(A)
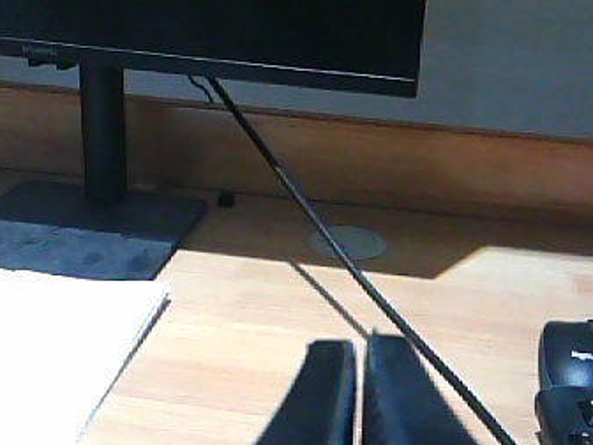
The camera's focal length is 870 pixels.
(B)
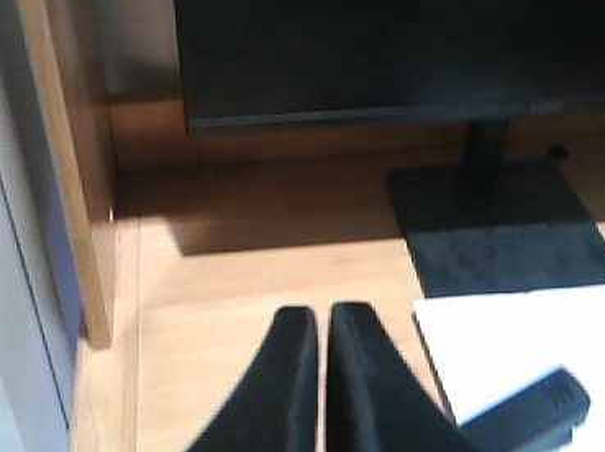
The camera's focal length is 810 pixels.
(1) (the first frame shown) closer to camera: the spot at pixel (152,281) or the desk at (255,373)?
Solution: the desk at (255,373)
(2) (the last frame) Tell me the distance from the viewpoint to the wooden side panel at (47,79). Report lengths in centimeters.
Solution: about 46.9 cm
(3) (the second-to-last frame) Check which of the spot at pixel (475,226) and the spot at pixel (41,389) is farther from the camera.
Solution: the spot at pixel (475,226)
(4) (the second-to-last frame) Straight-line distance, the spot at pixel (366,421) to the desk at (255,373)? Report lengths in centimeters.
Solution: about 46.2 cm
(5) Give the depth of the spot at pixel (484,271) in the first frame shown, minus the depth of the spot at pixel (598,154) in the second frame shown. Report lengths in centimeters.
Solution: -12.5 cm
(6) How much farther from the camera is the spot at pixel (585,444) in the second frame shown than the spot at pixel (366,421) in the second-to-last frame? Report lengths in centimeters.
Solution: 46.1 cm
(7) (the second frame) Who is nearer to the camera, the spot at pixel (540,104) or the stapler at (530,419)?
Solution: the stapler at (530,419)
